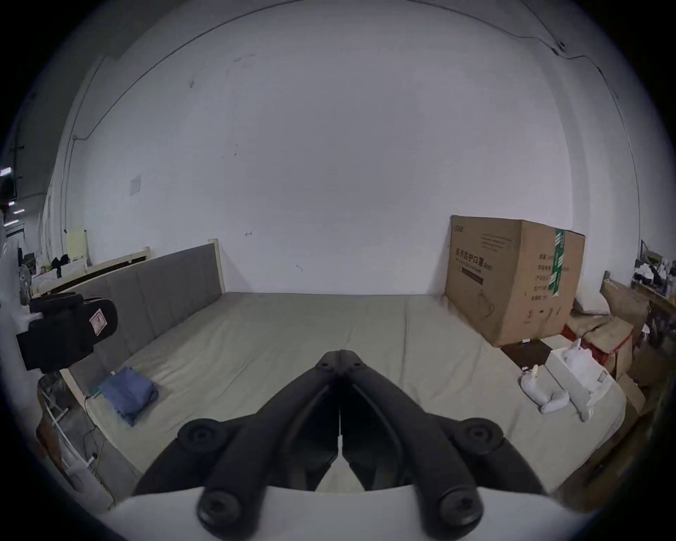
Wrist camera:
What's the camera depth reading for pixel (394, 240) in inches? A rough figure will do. About 44 inches
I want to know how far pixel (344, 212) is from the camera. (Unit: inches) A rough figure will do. About 44 inches
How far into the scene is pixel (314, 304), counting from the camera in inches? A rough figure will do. About 42 inches
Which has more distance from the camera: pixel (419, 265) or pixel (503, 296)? Pixel (419, 265)
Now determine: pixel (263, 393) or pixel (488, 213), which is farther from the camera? Pixel (488, 213)
